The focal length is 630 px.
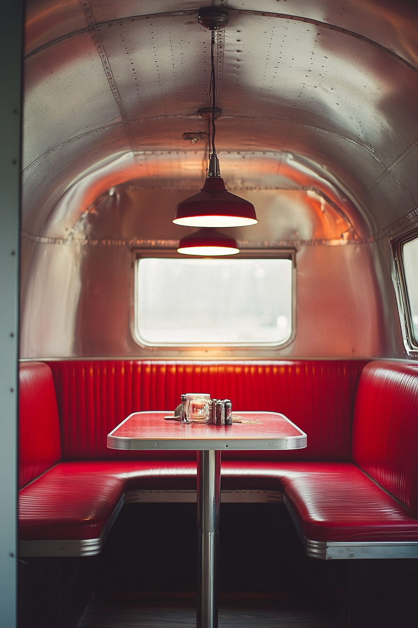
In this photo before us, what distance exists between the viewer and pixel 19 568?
302cm

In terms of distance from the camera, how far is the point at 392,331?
4.69 meters

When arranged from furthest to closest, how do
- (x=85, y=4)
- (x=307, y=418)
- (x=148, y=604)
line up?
(x=307, y=418), (x=148, y=604), (x=85, y=4)

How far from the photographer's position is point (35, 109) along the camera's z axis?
11.4 feet

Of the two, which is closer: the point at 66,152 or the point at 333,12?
the point at 333,12

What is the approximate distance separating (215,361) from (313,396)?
805 mm

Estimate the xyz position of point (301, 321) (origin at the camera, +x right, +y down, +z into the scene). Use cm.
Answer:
(76, 6, 514)

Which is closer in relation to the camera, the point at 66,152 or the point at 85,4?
the point at 85,4

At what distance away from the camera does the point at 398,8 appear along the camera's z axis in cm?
262

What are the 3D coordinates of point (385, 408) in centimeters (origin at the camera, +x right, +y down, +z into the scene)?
(111, 59, 398)

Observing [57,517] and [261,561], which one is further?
[261,561]

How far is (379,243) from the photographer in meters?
4.80

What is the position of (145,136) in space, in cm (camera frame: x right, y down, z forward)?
(-46, -128, 455)

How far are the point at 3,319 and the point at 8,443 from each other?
0.42m

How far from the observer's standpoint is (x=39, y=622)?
3154mm

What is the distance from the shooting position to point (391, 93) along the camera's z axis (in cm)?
326

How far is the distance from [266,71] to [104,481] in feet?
8.68

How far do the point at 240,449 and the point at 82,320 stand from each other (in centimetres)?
259

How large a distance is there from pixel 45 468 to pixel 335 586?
2015 mm

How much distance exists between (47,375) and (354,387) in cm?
230

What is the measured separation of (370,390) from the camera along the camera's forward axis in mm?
4406

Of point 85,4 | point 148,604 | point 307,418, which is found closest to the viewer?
point 85,4

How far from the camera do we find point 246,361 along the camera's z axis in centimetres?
496
